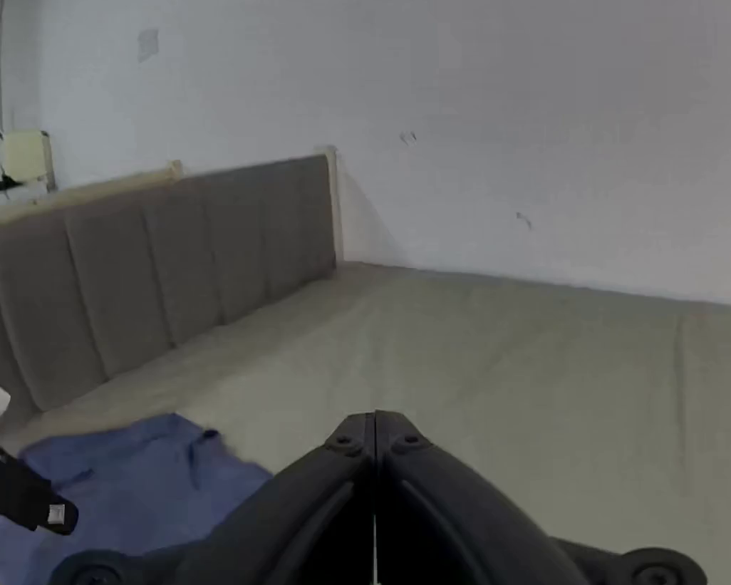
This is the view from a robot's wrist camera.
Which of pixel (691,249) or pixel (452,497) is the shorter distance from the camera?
pixel (452,497)
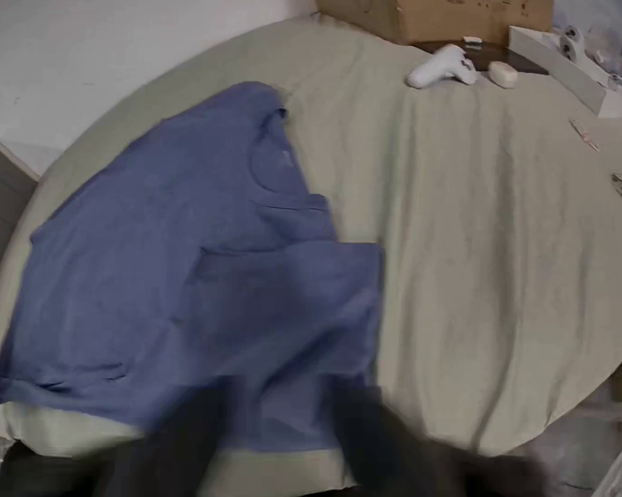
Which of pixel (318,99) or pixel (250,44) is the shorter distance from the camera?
pixel (318,99)
